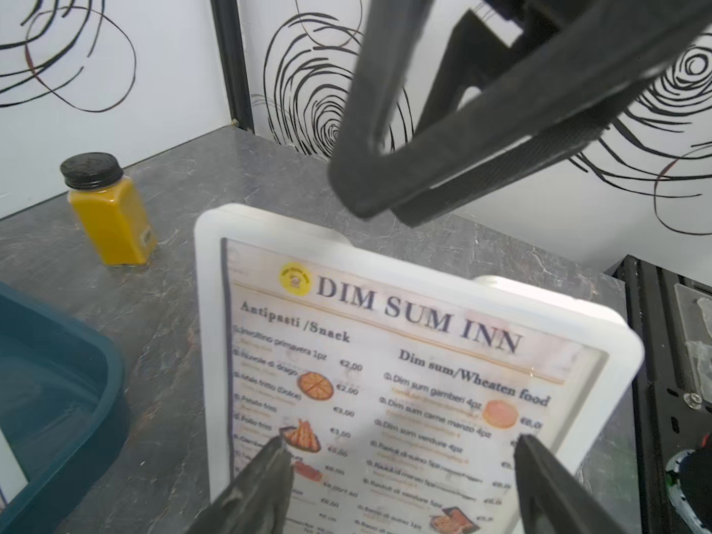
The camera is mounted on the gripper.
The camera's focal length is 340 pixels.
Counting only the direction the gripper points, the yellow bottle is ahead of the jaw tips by 0.24 m.
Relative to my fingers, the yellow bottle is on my left.
